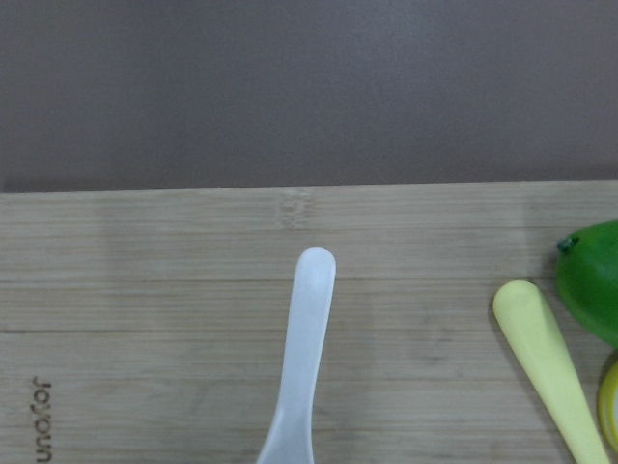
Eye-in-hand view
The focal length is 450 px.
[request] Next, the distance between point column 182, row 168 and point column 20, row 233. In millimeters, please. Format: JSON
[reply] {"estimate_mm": 79}
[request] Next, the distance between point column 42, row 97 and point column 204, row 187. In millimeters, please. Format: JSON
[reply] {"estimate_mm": 91}
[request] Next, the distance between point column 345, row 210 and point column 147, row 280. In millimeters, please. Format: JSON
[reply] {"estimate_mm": 96}
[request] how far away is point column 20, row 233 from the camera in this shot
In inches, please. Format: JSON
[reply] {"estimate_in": 8.1}
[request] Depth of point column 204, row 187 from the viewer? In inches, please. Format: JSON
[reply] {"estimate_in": 8.5}
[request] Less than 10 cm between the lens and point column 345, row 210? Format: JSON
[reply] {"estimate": false}
